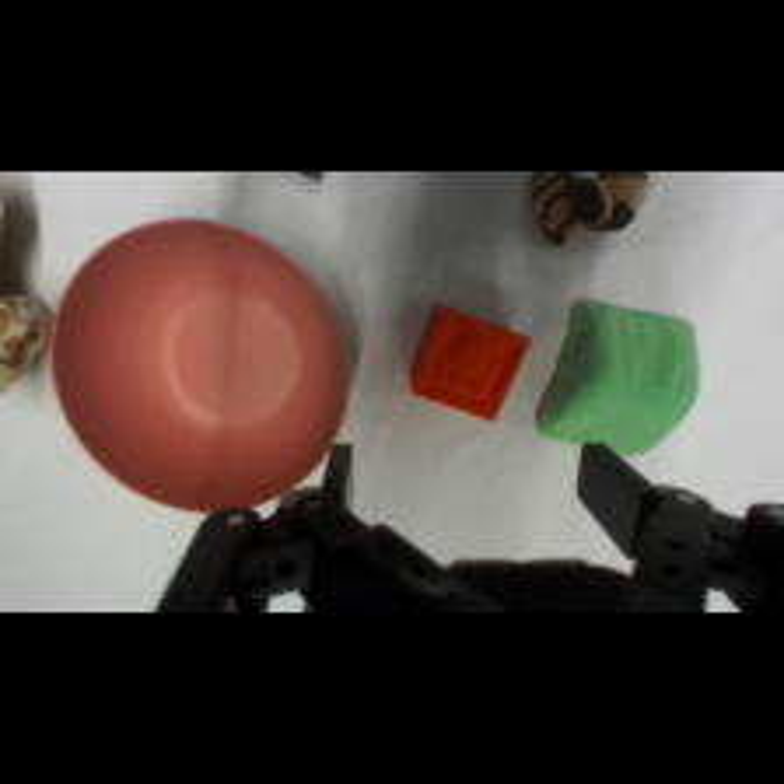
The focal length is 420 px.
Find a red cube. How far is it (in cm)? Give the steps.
Location: (470, 362)
Opposite edges: (448, 407), (483, 320)
Size in pixels = √((483 - 448)² + (407 - 320)²) = 94 px
Physical size ≈ 5.7 cm
Distance = focal length · physical size / size in pixels = 420 · 5.7 / 94 = 25.5 cm
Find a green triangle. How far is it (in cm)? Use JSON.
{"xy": [621, 376], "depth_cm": 25.4}
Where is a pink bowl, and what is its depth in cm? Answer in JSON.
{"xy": [197, 365], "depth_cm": 30.5}
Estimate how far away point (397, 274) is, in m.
0.291
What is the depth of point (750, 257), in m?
0.283
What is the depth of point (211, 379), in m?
0.308
